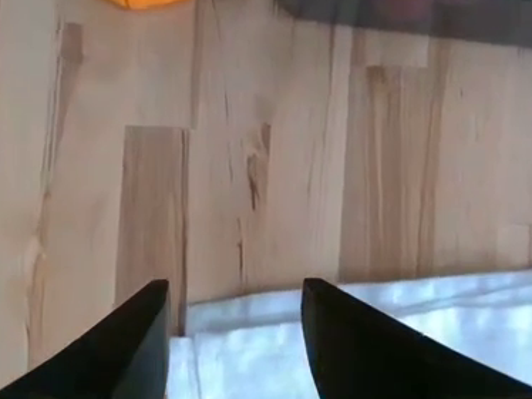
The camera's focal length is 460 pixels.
(1) Which lateral direction decreases the gripper's distance from the white cloth at pixel (522,319)?
1: left 2: right
Solution: 2: right
(2) Does forward motion of 0.29 m put the gripper's fingertips on the far side of the point level with the white cloth at pixel (522,319)?
1: Yes 2: No
Solution: 1: Yes
